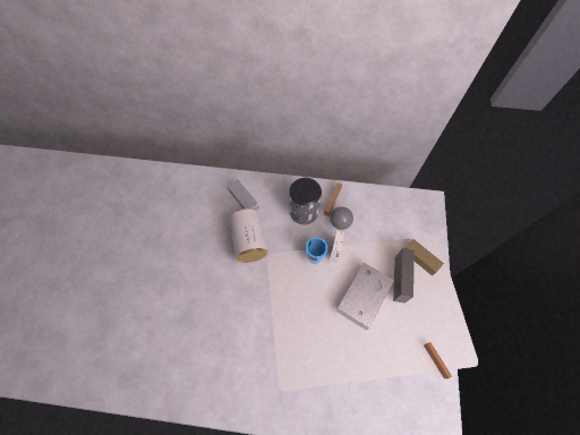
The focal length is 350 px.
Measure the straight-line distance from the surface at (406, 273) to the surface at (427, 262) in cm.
8.1
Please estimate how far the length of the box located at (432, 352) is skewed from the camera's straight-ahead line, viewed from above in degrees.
26
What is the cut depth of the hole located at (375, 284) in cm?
0.8
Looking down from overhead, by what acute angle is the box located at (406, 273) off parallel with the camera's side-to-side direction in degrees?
81
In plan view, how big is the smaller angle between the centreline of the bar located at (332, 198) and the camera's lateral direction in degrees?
65
